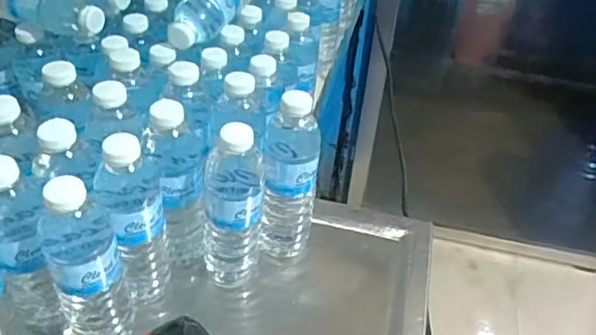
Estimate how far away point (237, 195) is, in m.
0.550
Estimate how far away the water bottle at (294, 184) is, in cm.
61.7
